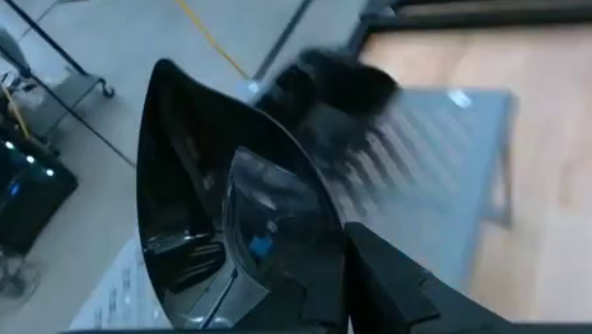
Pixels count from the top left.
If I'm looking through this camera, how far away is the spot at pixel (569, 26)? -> 0.45 m
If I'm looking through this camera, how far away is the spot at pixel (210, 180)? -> 0.14 m
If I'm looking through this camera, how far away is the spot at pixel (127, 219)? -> 1.81 m
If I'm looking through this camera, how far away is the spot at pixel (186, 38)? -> 2.61 m
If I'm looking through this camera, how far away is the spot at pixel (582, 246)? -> 0.32 m
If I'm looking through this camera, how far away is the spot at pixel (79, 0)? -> 4.01 m
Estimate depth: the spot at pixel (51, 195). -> 2.04 m
